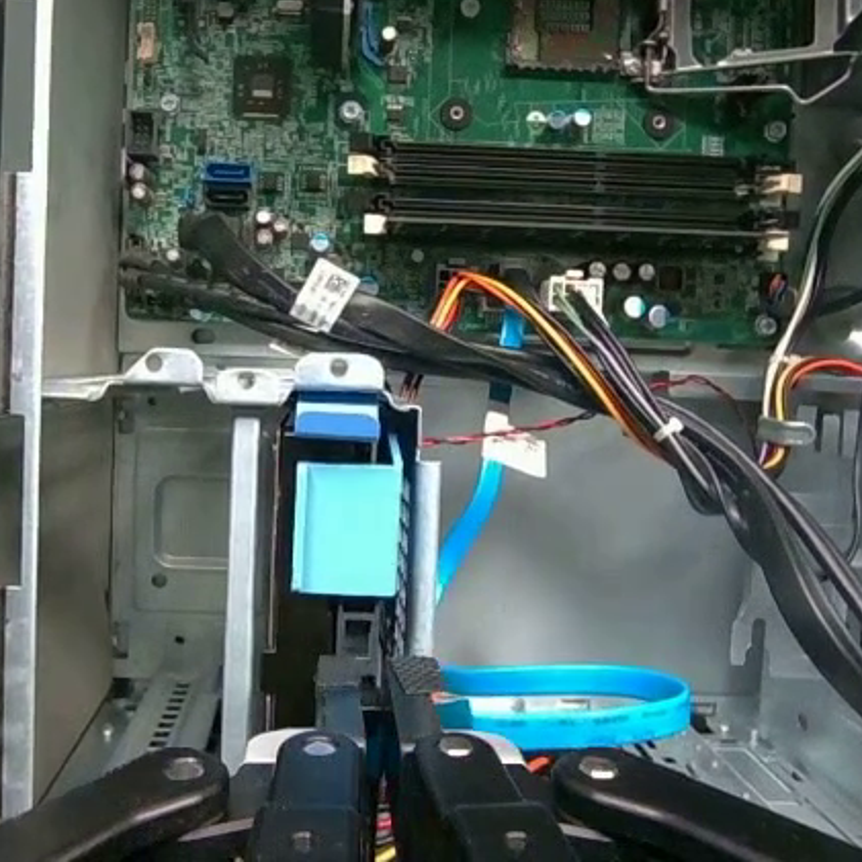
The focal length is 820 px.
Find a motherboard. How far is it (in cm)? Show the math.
Location: (404, 74)
Edges: (130, 90), (791, 117)
Size in pixels = √((791 - 130)² + (117 - 90)²) = 662 px
Actual size ≈ 24.2 cm
Distance from the camera = focal length × actual size / size in pixels = 820 × 24.2 / 662 = 30.0 cm
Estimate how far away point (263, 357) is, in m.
0.31
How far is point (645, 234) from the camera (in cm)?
27.5
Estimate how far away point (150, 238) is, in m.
0.30
